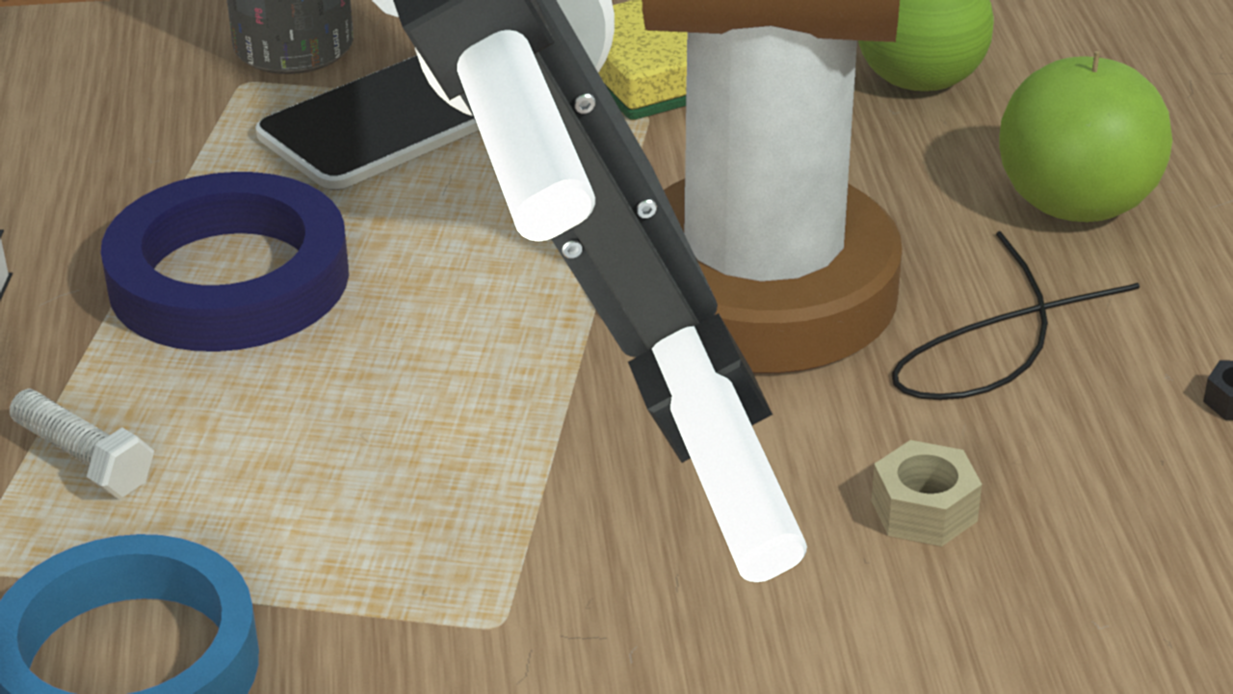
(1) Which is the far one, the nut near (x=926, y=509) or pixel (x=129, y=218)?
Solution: Pixel (x=129, y=218)
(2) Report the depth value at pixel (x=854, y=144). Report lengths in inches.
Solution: About 45.5 inches
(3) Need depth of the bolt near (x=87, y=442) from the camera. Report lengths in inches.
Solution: About 37.0 inches
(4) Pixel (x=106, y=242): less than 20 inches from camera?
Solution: No
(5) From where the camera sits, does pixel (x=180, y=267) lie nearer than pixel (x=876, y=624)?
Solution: No
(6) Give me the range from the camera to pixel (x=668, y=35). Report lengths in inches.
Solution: About 46.9 inches
